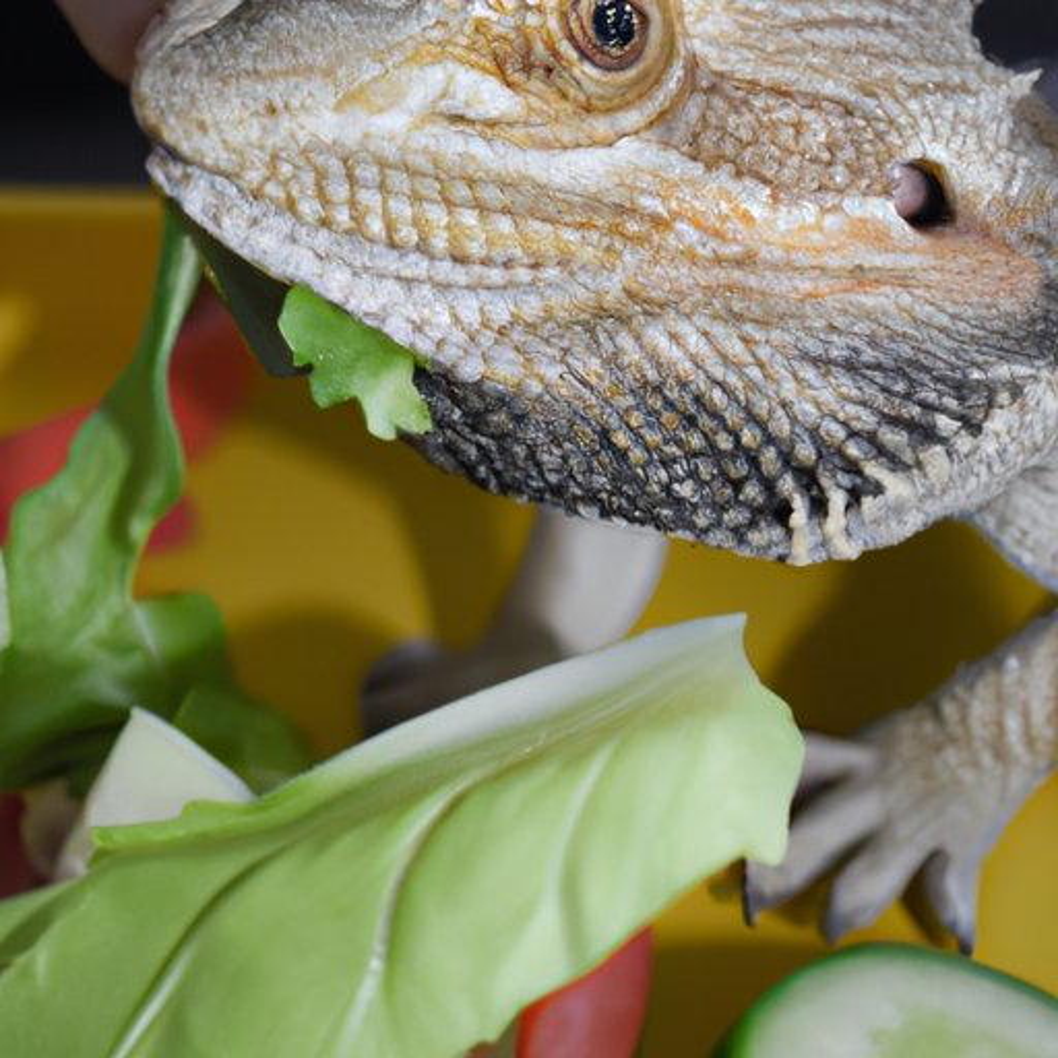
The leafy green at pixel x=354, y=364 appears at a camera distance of 15.8 centimetres.
